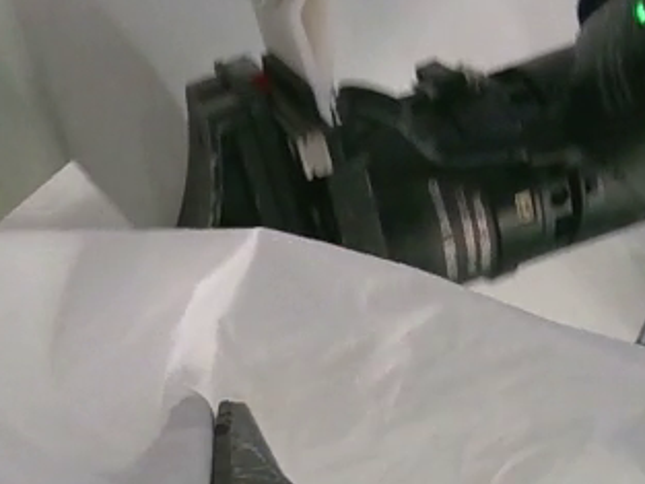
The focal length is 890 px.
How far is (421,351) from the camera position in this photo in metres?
0.176

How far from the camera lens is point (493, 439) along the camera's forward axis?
186 mm

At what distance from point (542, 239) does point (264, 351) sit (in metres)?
0.114

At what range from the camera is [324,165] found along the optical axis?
22.0cm

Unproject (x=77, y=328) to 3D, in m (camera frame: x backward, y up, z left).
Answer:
(-0.157, -0.016, 0.045)

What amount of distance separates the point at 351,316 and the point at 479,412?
3.7 cm

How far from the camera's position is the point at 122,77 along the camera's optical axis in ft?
0.948

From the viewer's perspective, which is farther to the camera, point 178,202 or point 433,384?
point 178,202

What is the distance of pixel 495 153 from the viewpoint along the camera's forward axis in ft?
0.777

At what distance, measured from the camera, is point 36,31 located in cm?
26.7

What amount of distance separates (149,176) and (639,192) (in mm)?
152

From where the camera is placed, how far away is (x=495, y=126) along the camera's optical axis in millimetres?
241

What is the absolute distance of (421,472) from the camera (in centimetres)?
17.5

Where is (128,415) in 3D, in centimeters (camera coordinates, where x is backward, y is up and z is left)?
(-15.7, -3.2, 3.6)

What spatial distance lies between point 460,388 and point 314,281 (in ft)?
0.133

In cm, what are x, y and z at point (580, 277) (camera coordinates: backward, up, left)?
(-47.8, -1.9, -13.2)

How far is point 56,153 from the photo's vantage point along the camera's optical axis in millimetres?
272

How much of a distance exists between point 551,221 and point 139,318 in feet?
0.432

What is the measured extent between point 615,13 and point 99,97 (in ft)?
0.510
